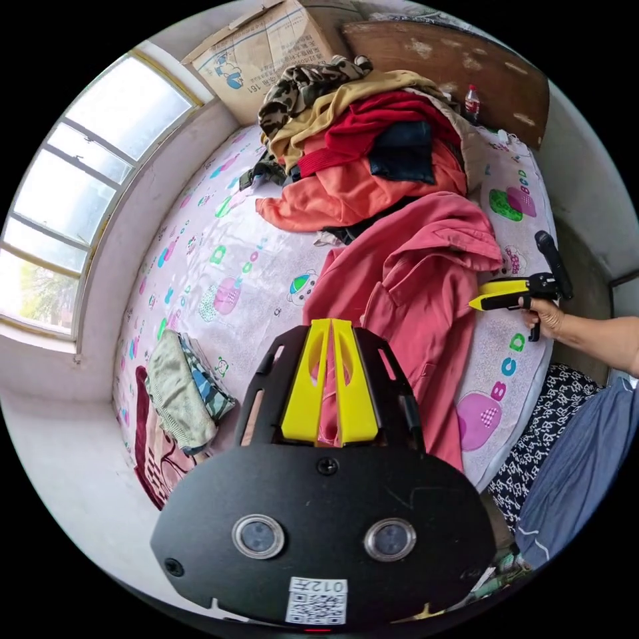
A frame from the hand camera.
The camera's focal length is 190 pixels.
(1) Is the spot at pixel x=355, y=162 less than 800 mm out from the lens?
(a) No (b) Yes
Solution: (b)
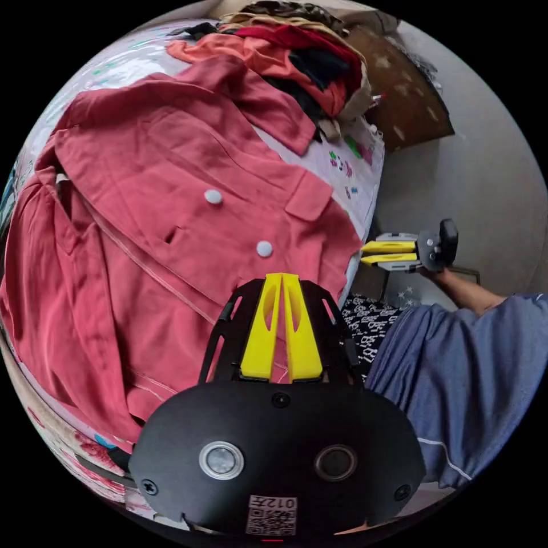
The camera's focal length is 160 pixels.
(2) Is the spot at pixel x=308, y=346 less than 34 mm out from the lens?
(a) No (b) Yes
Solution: (a)
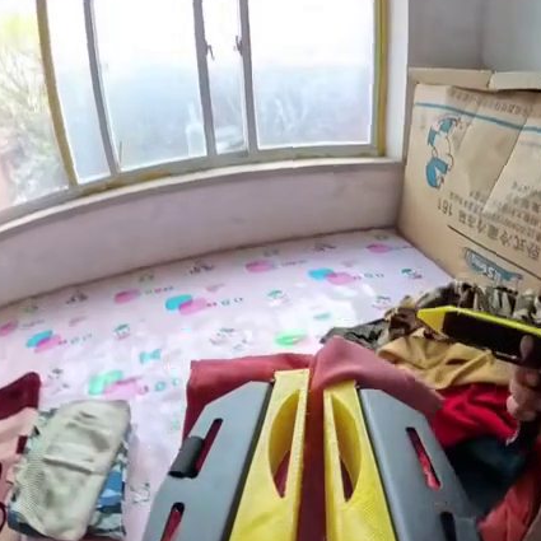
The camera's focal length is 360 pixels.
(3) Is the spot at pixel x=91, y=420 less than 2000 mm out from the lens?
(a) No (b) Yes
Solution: (b)
